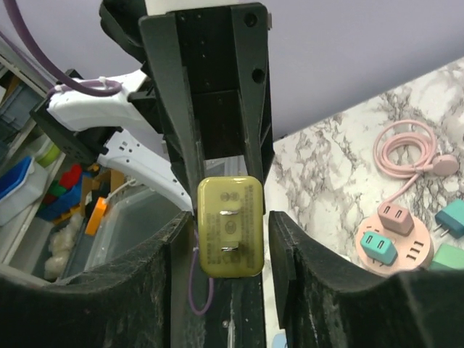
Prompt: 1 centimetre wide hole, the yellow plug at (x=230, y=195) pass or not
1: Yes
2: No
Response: 2

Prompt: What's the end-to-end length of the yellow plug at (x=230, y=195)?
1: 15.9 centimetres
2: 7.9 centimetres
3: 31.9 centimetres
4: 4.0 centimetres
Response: 4

